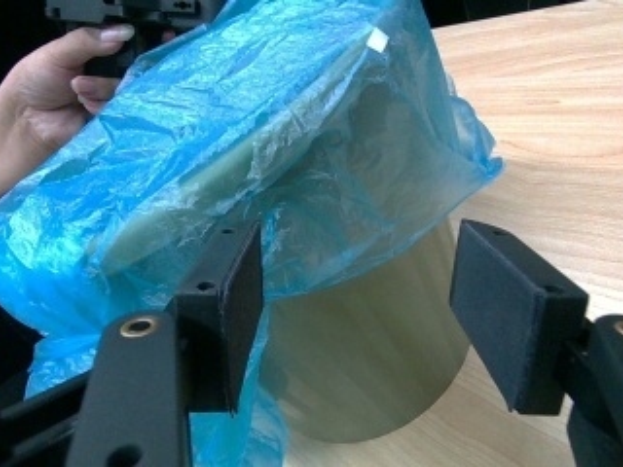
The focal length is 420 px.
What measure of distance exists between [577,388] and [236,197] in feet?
0.305

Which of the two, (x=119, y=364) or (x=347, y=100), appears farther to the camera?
(x=347, y=100)

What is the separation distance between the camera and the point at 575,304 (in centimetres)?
7.1

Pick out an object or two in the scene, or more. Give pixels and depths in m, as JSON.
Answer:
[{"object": "liner", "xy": [226, 146], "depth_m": 0.121}]

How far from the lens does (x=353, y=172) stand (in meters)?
0.145

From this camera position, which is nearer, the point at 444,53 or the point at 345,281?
the point at 345,281

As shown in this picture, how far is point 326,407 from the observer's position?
227 millimetres

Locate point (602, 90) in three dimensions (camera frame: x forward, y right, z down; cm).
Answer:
(35.6, 24.9, -12.3)

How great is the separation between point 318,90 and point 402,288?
109 mm

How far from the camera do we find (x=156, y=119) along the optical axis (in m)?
0.162

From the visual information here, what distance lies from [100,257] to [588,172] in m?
0.323

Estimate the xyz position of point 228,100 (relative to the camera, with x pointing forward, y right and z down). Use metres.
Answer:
(0.151, -0.029, -0.048)

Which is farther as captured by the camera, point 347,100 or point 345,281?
point 345,281

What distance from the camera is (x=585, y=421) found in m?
0.068

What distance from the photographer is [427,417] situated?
0.785ft

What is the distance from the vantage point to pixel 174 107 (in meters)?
0.164

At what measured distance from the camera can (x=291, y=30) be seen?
0.565 feet

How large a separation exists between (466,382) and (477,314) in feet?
0.559
